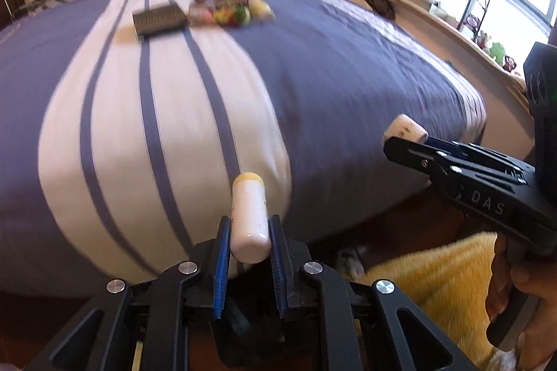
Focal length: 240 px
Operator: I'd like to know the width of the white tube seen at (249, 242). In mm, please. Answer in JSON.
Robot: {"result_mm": 17}
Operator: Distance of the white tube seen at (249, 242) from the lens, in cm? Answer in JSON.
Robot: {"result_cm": 9.8}
